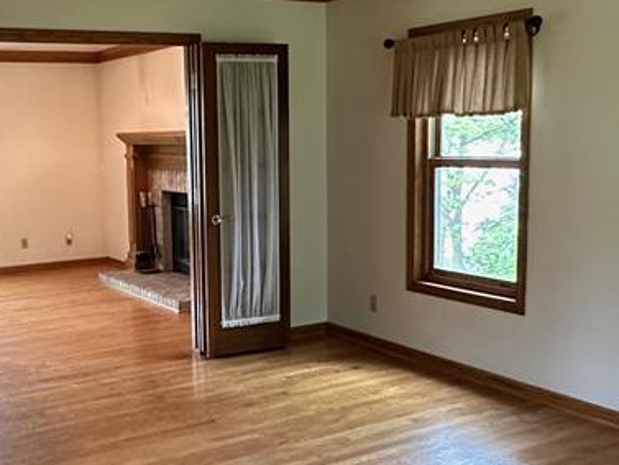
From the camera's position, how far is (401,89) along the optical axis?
5.17 meters

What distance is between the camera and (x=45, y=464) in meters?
3.67

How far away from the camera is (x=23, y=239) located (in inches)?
347

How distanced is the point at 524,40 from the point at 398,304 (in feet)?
6.26

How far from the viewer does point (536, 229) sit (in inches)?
182

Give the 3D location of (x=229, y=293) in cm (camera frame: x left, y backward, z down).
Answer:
(56, -554, 42)

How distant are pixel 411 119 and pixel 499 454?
2.19 metres

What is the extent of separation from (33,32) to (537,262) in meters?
3.19

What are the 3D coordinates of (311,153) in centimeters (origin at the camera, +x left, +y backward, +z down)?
(0, -592, -57)

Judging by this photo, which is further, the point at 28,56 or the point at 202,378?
the point at 28,56

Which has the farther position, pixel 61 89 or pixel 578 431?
pixel 61 89

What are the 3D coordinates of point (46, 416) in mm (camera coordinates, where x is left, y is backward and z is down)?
(1446, -4304, 1013)

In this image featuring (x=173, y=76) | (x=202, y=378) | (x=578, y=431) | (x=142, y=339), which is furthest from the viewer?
(x=173, y=76)

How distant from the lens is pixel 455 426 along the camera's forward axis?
429 cm

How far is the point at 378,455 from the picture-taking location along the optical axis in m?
3.86

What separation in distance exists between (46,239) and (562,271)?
6229mm

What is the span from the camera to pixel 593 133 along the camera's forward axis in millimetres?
4303

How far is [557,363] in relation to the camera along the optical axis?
15.1 feet

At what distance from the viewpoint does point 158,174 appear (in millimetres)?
8249

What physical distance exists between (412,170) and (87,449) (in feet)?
8.75

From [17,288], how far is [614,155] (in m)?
5.88

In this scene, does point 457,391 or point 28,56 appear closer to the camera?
point 457,391

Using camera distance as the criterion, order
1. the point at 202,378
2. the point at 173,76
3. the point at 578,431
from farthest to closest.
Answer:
the point at 173,76 → the point at 202,378 → the point at 578,431
